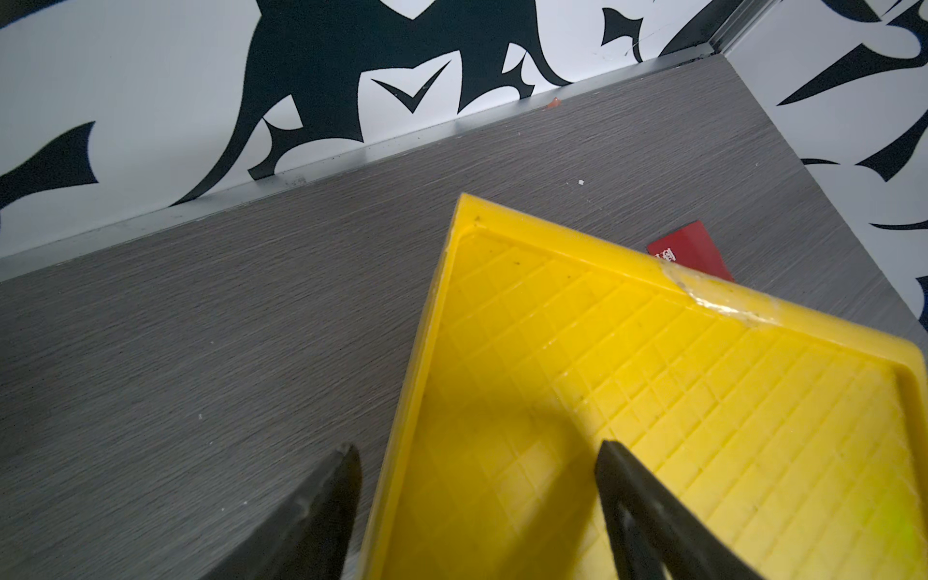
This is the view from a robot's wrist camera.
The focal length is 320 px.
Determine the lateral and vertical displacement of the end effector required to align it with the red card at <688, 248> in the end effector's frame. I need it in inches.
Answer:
Right by 10.8 in / down by 2.6 in.
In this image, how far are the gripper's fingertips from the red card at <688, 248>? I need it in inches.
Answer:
16.8 in.
